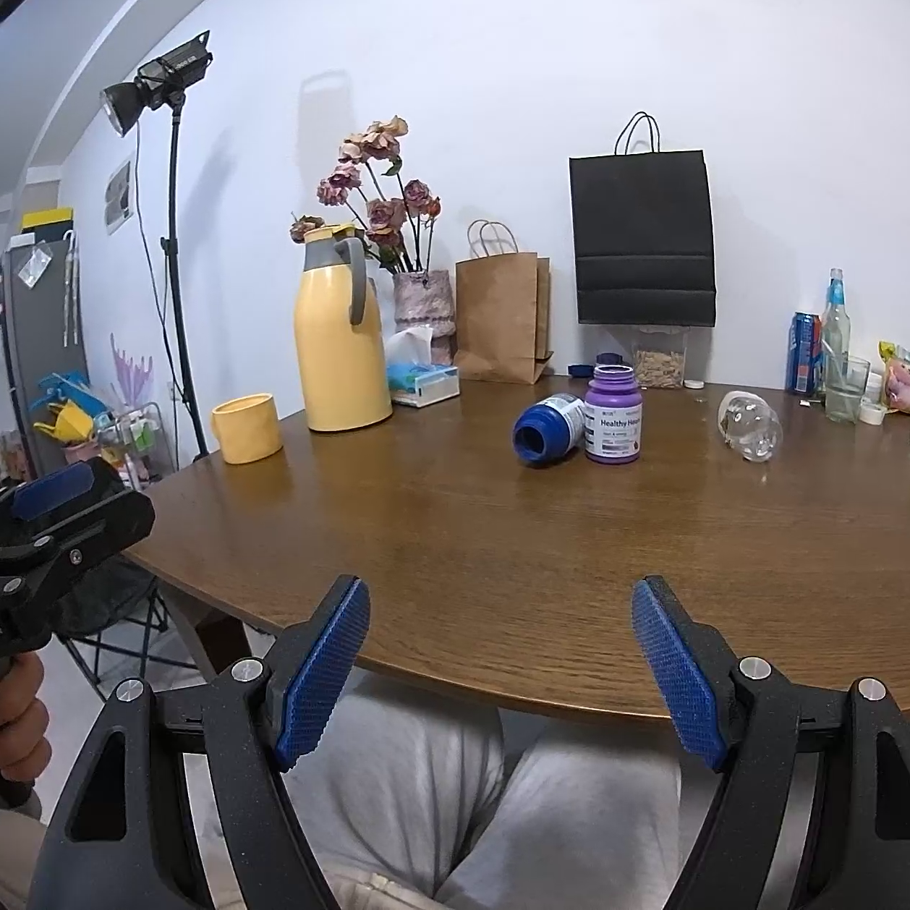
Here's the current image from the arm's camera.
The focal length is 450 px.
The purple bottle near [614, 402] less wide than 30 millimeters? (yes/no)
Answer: No
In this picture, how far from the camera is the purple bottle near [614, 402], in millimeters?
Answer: 447
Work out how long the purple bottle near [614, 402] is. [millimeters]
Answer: 106
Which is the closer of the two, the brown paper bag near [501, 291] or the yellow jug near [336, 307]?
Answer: yellow jug
